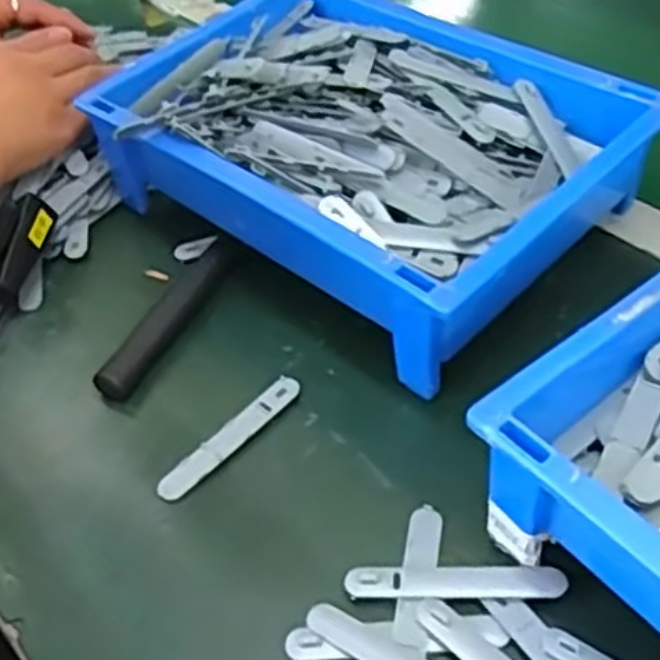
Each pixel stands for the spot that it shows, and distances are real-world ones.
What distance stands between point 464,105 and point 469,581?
0.948 ft

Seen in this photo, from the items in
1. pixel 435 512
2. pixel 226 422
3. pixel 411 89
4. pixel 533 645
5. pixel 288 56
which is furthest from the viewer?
pixel 288 56

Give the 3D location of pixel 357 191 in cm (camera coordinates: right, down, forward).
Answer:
(1.5, -7.6, 48.3)

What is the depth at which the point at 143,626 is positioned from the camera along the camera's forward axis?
0.402 meters

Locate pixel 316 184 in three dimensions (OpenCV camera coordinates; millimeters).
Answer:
(-8, -80, 484)

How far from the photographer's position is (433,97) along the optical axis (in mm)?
544

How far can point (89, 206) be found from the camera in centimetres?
59.9

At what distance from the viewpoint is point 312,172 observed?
0.494 meters

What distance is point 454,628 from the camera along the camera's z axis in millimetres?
383

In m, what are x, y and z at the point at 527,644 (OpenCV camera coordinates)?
(0.083, 0.131, 0.377)

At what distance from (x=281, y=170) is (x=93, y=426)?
17.8cm

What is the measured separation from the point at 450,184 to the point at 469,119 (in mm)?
57

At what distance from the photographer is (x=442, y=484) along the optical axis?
0.443m

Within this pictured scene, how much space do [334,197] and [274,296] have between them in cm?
8.9

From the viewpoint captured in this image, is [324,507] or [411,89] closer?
[324,507]

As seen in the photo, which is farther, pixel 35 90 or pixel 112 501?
pixel 35 90

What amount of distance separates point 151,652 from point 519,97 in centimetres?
37.4

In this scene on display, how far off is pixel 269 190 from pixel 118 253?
0.155 meters

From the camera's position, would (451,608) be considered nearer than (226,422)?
Yes

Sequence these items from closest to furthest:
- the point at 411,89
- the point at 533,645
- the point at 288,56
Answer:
the point at 533,645 < the point at 411,89 < the point at 288,56

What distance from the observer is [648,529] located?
328mm

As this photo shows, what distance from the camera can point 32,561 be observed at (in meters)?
0.428

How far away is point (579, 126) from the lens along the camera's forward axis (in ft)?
1.766
